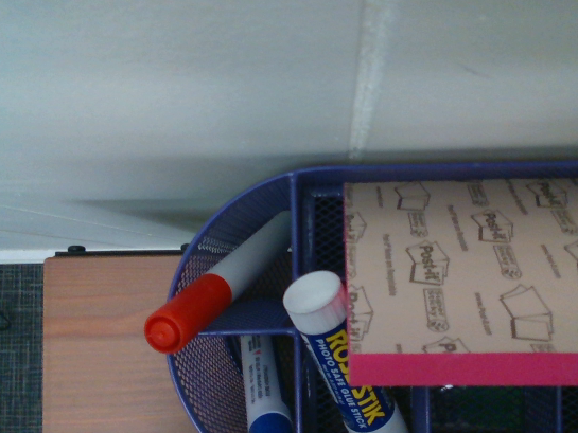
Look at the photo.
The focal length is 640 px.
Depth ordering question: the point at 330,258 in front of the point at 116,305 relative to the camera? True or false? true
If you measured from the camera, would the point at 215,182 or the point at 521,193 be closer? The closer one is the point at 521,193.
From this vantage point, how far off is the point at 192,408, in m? Estimated at 0.221 m.
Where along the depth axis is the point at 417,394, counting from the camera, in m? Roughly 0.236 m from the viewpoint.
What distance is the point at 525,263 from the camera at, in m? Its depth is about 0.203 m.
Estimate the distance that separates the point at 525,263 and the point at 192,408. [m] Roughly 0.120 m in a straight line.
